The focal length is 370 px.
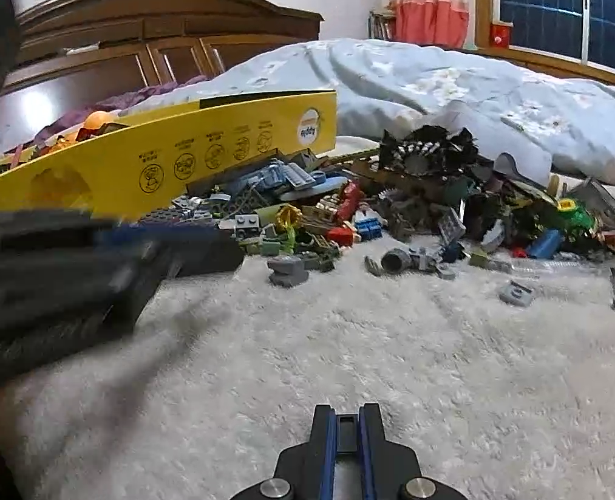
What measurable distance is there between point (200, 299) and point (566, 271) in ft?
0.71

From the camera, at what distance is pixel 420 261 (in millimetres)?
200

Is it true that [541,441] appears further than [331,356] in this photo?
No

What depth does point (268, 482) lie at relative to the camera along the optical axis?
0.238 ft

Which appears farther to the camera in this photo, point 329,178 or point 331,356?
point 329,178

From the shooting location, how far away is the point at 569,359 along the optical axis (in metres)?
0.13

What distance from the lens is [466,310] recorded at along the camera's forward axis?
0.543 ft

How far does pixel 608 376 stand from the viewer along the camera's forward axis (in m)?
0.11

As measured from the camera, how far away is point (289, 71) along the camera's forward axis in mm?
927

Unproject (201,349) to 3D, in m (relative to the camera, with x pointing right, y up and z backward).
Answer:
(-0.048, -0.043, -0.158)

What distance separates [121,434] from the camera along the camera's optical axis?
11.7cm

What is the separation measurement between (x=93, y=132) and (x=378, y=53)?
2.402ft

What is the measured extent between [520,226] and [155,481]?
0.838ft

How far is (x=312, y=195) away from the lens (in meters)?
0.28

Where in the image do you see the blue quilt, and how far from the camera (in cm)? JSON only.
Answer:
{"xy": [518, 93], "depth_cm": 55.2}

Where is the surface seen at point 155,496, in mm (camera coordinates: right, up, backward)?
(-52, -76, -94)

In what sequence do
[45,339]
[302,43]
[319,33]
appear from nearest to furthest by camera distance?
[45,339] < [302,43] < [319,33]

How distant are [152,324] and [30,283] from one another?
10.5 centimetres
